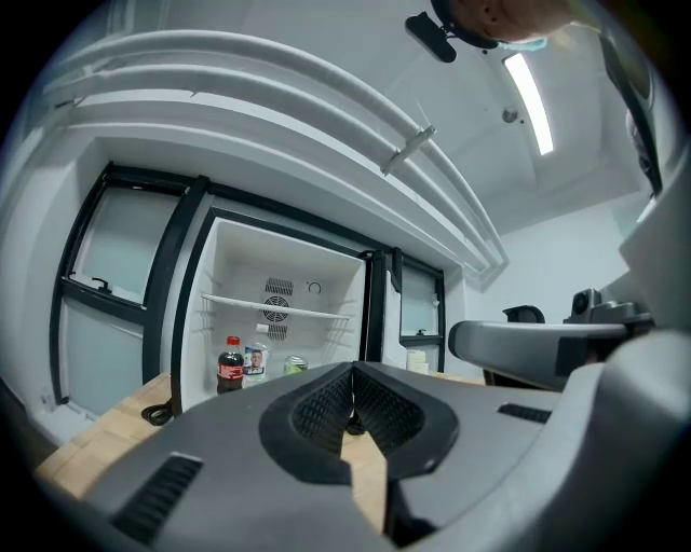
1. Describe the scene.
A grey gripper with black textured fingers points towards an open, white-lined fridge holding a few drinks. White pipes run along the wall above it, and there are dark-framed windows on either side. Part of a person's head shows at the top right.
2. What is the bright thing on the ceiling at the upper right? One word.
Light
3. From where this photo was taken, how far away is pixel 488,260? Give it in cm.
About 192.4cm from the camera.
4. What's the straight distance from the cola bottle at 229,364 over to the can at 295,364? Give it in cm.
Approximately 15.9cm.
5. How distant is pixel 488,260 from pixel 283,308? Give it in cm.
Best guess: 271.7cm.
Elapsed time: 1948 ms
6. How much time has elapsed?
The elapsed time is 1948 ms.
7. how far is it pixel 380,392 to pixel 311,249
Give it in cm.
Estimated: 34.6cm.
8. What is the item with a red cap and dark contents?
A bottle of cola
